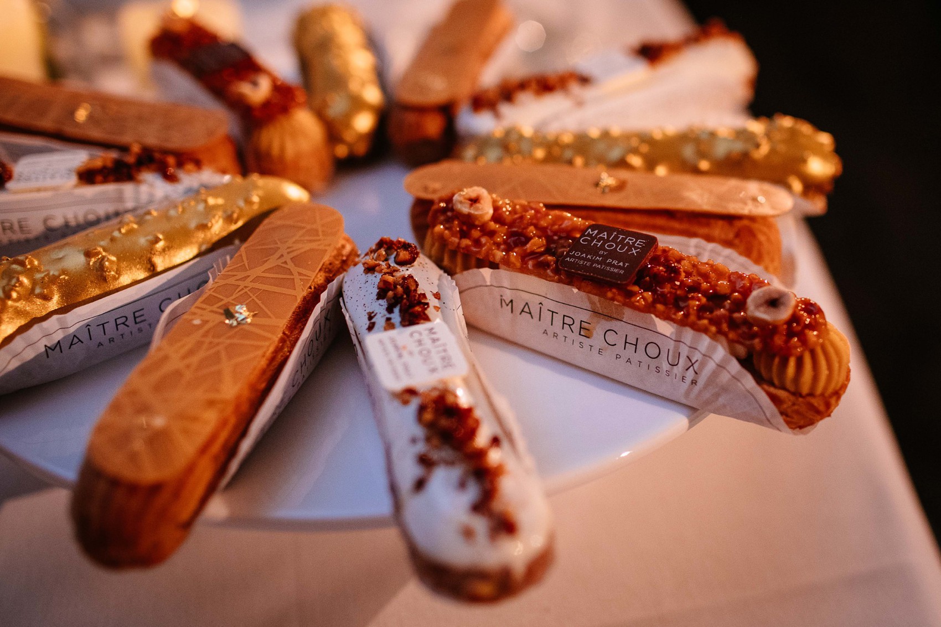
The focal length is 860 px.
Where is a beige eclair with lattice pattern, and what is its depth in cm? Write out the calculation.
Location: (201, 390)
Endpoints: (91, 556), (322, 206)
Apparent size = √((322 − 91)² + (556 − 206)²) = 419 px
Physical size ≈ 11.3 cm
Depth = focal length × physical size ÷ apparent size = 860 × 11.3 ÷ 419 = 23.2 cm
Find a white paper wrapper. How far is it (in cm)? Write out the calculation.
Location: (621, 338)
Endpoints: (458, 284), (790, 431)
Apparent size = √((790 − 458)² + (431 − 284)²) = 363 px
Physical size ≈ 11.1 cm
Depth = focal length × physical size ÷ apparent size = 860 × 11.1 ÷ 363 = 26.3 cm
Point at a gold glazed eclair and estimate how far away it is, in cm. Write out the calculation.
Location: (661, 293)
Endpoints: (435, 206), (846, 372)
Apparent size = √((846 − 435)² + (372 − 206)²) = 443 px
Physical size ≈ 13.0 cm
Depth = focal length × physical size ÷ apparent size = 860 × 13.0 ÷ 443 = 25.2 cm
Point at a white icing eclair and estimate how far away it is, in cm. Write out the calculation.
Location: (444, 433)
Endpoints: (376, 244), (503, 594)
Apparent size = √((503 − 376)² + (594 − 244)²) = 372 px
Physical size ≈ 9.6 cm
Depth = focal length × physical size ÷ apparent size = 860 × 9.6 ÷ 372 = 22.2 cm
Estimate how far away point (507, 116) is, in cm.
38.7
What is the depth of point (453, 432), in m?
0.22
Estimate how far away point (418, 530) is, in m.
0.21
